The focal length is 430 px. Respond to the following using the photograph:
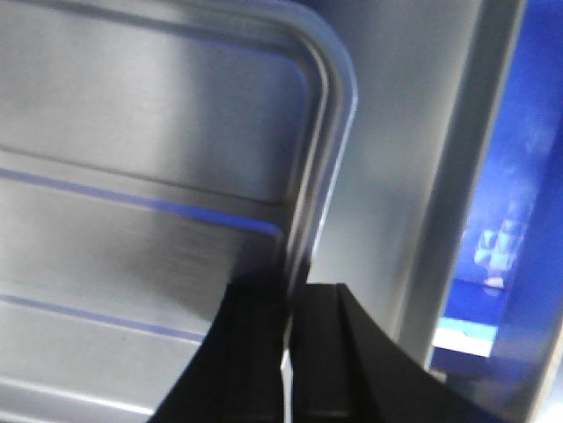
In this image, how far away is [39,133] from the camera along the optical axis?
0.11m

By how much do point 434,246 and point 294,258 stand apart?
0.140 feet

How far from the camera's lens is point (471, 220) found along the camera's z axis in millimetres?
131

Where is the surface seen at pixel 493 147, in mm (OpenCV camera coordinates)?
(60, -13, 124)

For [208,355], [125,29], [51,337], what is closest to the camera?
[208,355]

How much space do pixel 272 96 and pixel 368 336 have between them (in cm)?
5.8

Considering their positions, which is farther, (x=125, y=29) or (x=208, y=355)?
(x=125, y=29)

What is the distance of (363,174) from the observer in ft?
0.40

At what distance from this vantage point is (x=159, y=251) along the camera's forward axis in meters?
0.12

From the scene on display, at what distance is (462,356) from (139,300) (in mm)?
103

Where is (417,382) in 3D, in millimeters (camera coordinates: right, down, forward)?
(21, 29, 68)

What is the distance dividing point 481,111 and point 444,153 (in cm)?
1.4

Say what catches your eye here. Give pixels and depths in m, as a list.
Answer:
- silver tray (142, 132): 0.110 m

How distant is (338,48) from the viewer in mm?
96

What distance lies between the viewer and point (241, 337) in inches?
3.45

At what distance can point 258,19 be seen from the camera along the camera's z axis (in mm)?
96

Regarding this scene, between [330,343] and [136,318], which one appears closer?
[330,343]

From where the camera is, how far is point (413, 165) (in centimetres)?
12.0
